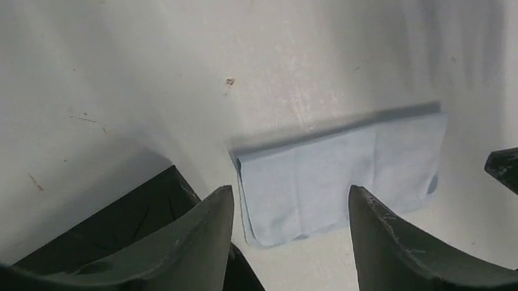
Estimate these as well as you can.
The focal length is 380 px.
**Question:** Advance the TCP 20 mm along its approach direction: would it remain short of the pale blue cloth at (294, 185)? (yes/no)
**Answer:** yes

**Question:** How far should the hand move laterally to line up with the pale blue cloth?
**Answer:** The left/right displacement of the pale blue cloth relative to the tool tip is 2 mm to the right.

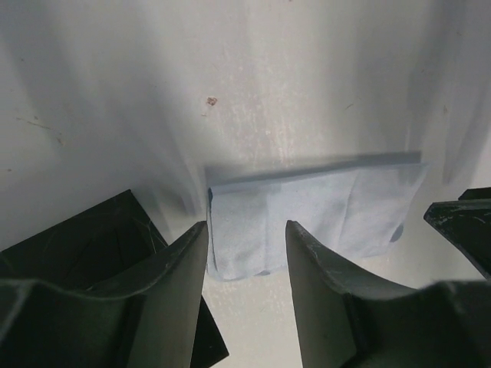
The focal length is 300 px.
**Question:** Advance the TCP 10 mm along its approach direction: would it remain short of the cloth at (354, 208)? (yes/no)
**Answer:** yes

**Question:** How far should the hand move laterally to line up with the cloth?
**Answer:** The left/right displacement of the cloth relative to the tool tip is 69 mm to the right.

